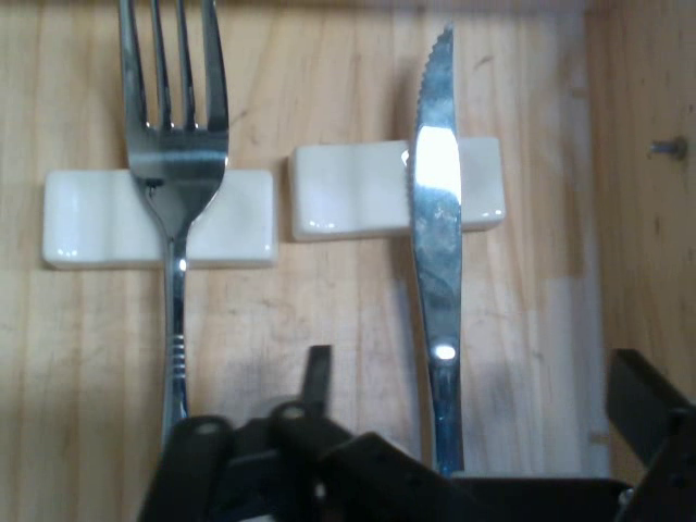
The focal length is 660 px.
Query: Please report the distance between the lens and the spot at pixel (655, 256). Use mm.
Result: about 224 millimetres
Query: What is the distance between the camera and the metal fork seen at (175, 164), in mm?
Result: about 213 millimetres
Query: What's the camera's distance to the metal knife seen at (438, 239), in mm?
Result: about 231 millimetres
Query: How far does the camera sit from the spot at pixel (596, 300), in mm?
Result: about 247 millimetres
Query: Distance of the spot at pixel (14, 358) from the lens, in mm?
Result: about 223 millimetres
